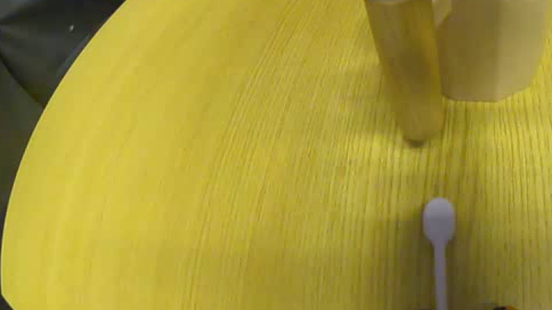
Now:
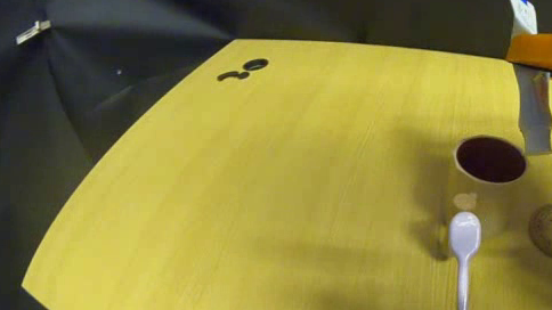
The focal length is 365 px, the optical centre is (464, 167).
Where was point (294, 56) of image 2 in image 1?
out of view
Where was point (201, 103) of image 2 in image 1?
[140, 20]
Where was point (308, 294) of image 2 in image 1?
[203, 245]
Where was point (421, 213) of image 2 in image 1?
[384, 73]
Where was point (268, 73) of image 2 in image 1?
out of view
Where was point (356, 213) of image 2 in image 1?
[279, 94]
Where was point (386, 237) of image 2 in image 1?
[320, 124]
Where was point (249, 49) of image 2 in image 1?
out of view
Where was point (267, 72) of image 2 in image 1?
out of view
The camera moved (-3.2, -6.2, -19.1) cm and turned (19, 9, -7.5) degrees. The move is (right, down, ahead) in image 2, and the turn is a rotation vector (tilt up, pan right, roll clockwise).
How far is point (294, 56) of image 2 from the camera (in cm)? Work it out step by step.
Match in image 1: out of view, so can't triangulate
Depth ≈ 65.5 cm
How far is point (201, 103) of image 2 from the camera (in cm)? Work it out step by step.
Match in image 1: (140, 20)
Lens distortion: too large to triangulate
Depth ≈ 50.7 cm
